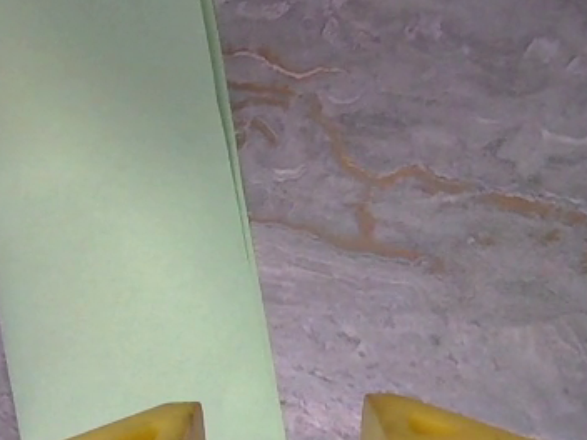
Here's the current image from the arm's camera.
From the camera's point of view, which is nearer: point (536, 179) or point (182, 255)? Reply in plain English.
Point (536, 179) sits closer.

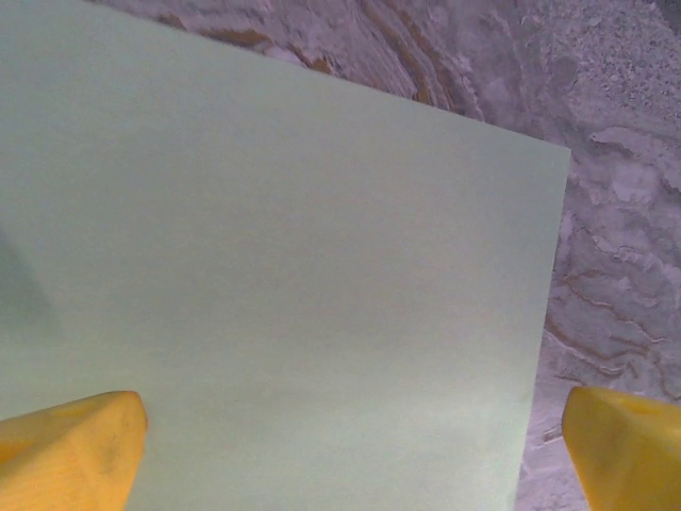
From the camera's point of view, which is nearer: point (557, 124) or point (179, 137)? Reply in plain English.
Point (179, 137) sits closer.

